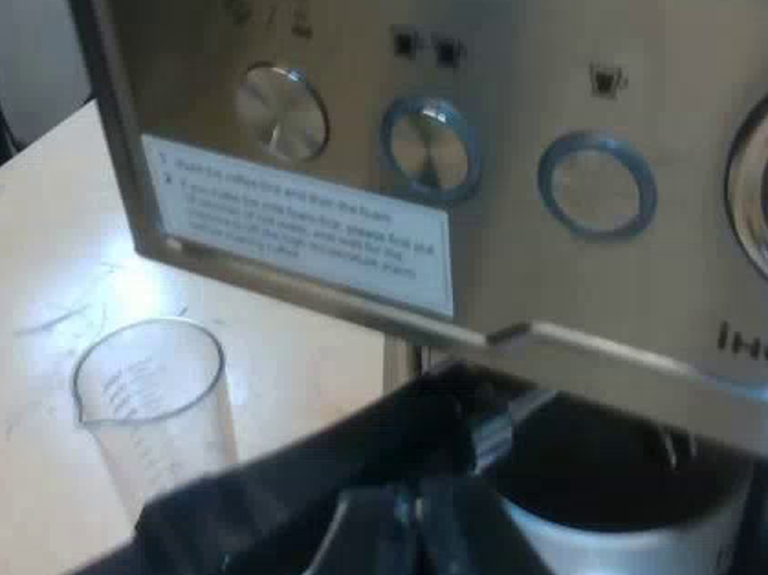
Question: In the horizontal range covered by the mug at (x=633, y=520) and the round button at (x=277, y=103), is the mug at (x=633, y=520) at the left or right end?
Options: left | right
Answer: right

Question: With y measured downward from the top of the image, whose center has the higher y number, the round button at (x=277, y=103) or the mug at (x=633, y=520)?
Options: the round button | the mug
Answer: the mug

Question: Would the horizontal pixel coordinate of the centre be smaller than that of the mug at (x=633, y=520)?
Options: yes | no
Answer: yes

